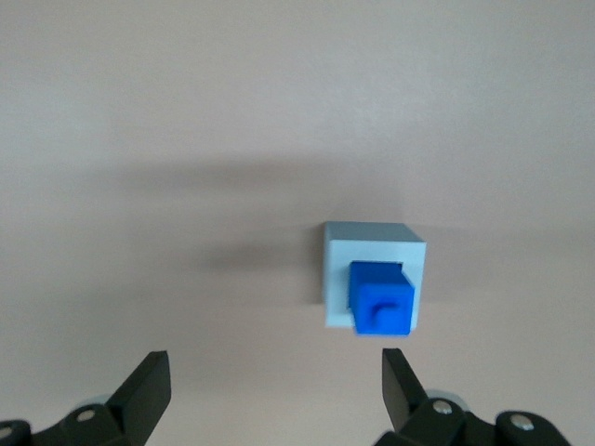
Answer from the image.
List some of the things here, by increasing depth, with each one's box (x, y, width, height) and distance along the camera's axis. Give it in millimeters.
- blue block: [349, 261, 66, 74], 294 mm
- light blue box: [323, 221, 103, 109], 344 mm

